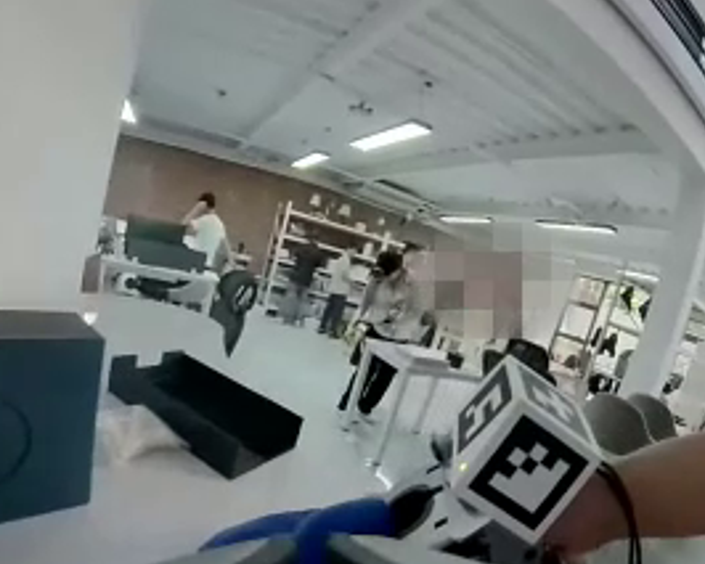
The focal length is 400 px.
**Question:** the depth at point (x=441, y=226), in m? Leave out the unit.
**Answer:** 5.12

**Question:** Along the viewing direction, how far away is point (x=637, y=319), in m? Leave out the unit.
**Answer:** 3.36

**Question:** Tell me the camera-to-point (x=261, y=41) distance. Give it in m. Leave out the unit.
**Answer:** 2.94

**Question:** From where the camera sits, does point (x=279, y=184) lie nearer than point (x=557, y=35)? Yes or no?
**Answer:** no

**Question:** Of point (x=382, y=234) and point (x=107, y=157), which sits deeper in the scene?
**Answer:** point (x=382, y=234)

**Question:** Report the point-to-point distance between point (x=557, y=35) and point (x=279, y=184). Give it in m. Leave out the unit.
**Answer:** 3.56

